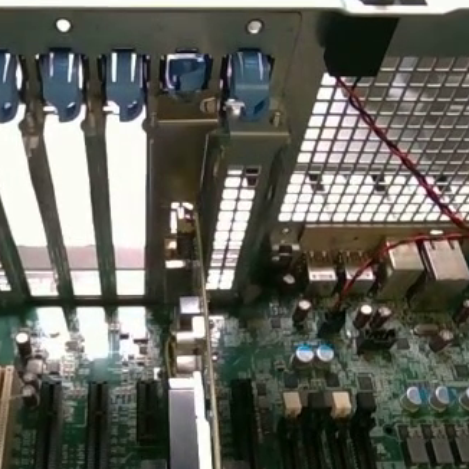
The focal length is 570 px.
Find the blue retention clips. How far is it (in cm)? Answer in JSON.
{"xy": [62, 82], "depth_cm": 17.6}
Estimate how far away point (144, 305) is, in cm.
27.4
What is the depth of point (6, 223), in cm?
22.2
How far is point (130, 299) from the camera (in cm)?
27.1
